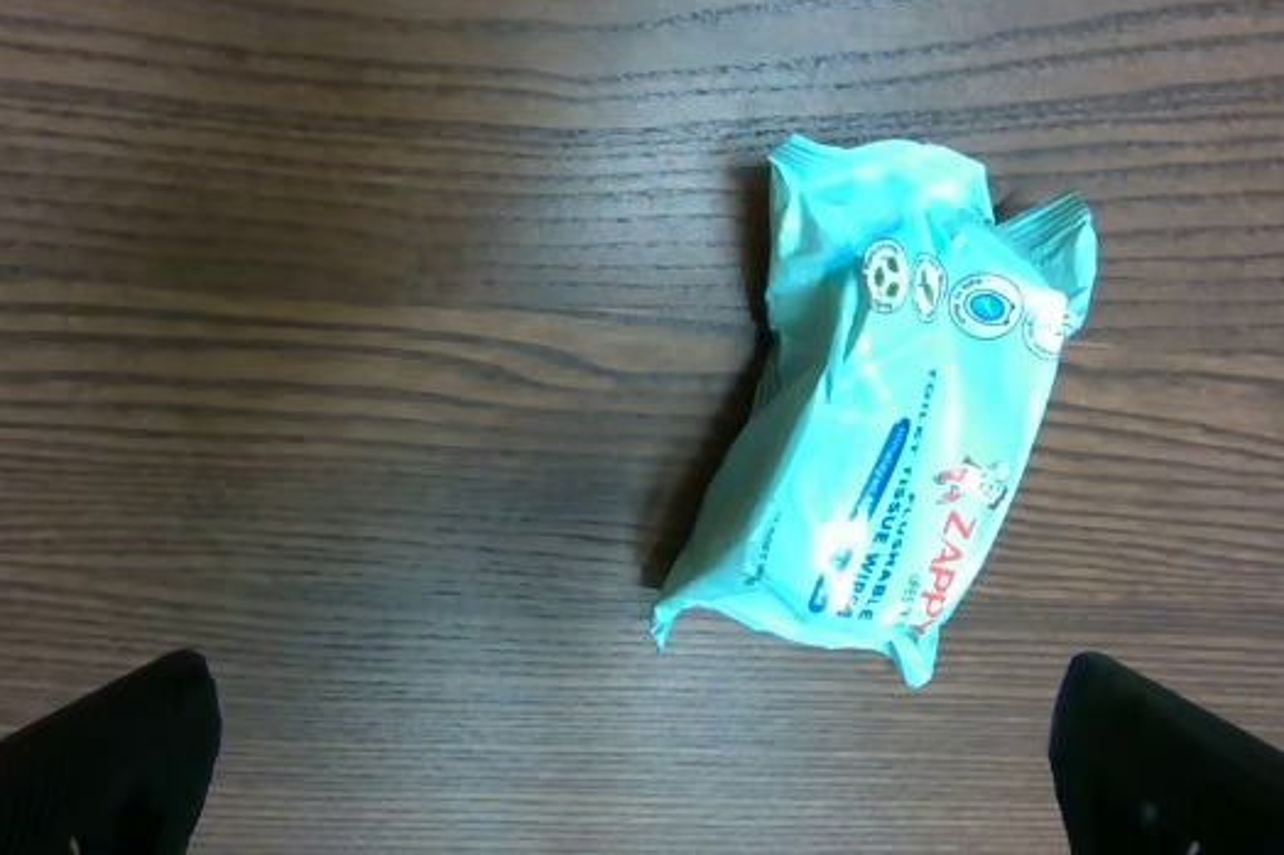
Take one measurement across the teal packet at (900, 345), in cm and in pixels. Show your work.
Actual span ≈ 11.3 cm
Edge pixels: (823, 644), (950, 153)
Span in pixels = √((950 − 823)² + (644 − 153)²) = 507 px
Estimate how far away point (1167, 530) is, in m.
0.222
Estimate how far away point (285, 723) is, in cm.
21.3
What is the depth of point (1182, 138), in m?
0.188
